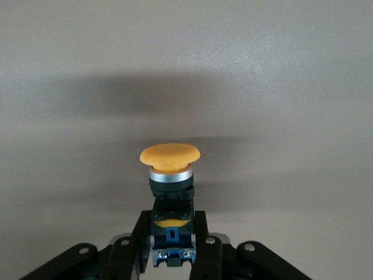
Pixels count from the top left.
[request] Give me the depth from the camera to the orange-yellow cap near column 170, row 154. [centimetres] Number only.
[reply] 14
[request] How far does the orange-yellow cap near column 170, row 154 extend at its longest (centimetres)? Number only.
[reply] 4
